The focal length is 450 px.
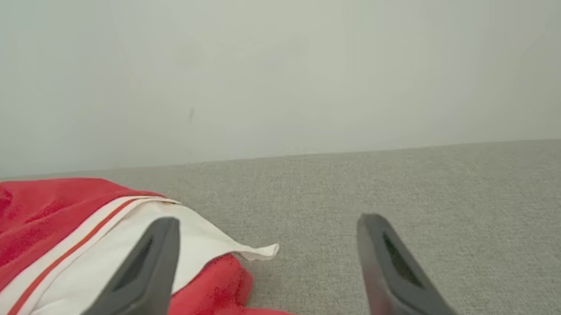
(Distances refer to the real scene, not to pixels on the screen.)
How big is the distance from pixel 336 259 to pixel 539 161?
242mm

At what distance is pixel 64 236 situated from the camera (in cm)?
25.5

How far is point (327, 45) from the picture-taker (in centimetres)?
56.6

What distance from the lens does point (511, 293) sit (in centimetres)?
24.5

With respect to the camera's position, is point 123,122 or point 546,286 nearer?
point 546,286

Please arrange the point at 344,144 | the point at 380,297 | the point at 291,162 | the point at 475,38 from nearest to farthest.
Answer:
the point at 380,297, the point at 291,162, the point at 475,38, the point at 344,144

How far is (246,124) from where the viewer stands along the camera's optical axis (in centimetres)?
61.0

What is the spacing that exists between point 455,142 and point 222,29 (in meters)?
0.334

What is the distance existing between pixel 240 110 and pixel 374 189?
11.15 inches

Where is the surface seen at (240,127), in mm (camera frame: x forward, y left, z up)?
(613, 54, 39)

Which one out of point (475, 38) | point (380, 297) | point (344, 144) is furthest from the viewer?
point (344, 144)

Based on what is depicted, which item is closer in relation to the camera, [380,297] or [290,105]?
[380,297]

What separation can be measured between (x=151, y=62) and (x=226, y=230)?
1.113 ft

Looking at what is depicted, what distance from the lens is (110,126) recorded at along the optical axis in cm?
62.2

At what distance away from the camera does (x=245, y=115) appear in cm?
60.5

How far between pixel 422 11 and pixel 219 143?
0.302 meters

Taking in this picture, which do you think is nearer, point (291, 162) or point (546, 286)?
point (546, 286)

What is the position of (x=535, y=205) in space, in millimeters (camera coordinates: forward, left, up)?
(331, -192, -36)

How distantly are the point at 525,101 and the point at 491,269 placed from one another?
387 mm

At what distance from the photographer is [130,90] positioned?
1.974ft

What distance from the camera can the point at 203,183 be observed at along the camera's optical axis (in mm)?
403

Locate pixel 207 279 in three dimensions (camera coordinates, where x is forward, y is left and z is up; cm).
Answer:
(20.9, 3.5, -5.9)

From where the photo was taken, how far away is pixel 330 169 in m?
0.409
